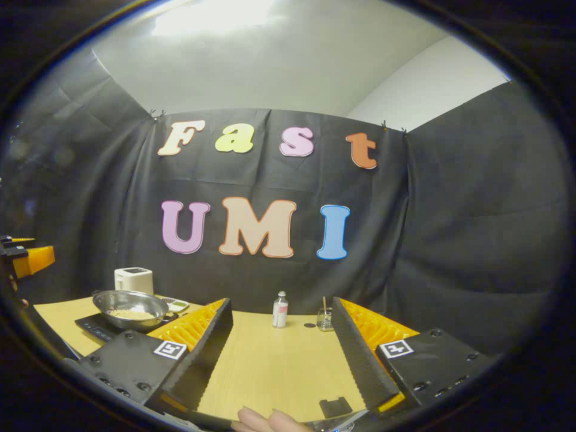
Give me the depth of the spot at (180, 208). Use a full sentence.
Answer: The photo places the spot at (180, 208) at a depth of 0.908 m.
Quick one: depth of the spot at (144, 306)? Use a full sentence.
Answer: From the viewpoint of this photo, the spot at (144, 306) is 0.475 m away.
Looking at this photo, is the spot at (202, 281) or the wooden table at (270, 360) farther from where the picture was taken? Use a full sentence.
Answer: Seen from the camera, of the spot at (202, 281) and the wooden table at (270, 360) the further one is the spot at (202, 281).
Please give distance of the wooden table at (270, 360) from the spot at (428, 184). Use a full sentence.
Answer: In the real scene, the wooden table at (270, 360) and the spot at (428, 184) are separated by 1.127 m, point to point.
